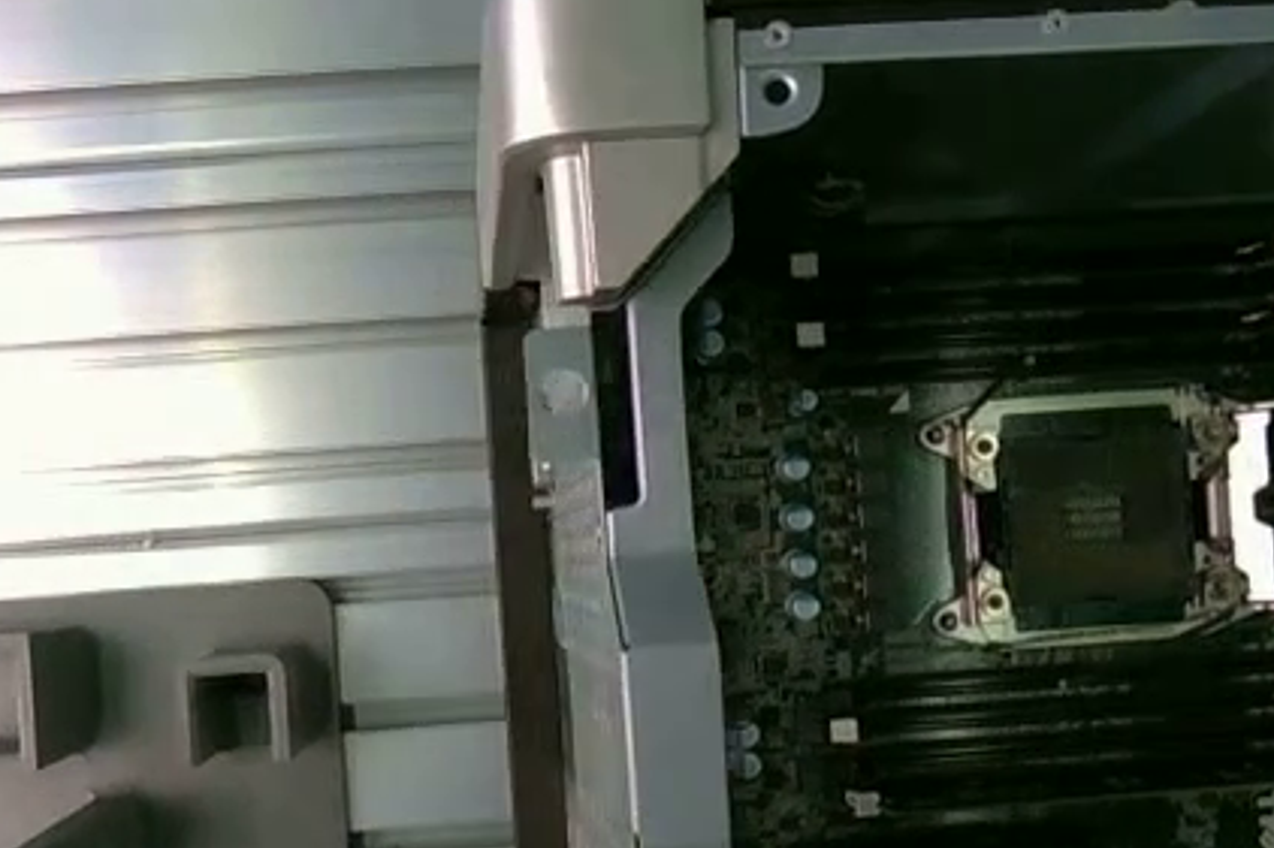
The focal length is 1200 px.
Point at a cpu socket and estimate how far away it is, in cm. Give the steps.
Pixel: (1091, 496)
Endpoints: (951, 527), (1226, 509)
Apparent size = √((1226 − 951)² + (527 − 509)²) = 276 px
Physical size ≈ 8.3 cm
Depth = focal length × physical size / apparent size = 1200 × 8.3 / 276 = 36.1 cm
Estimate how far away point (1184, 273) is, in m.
0.361
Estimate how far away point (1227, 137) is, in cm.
29.7
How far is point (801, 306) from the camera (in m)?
0.350
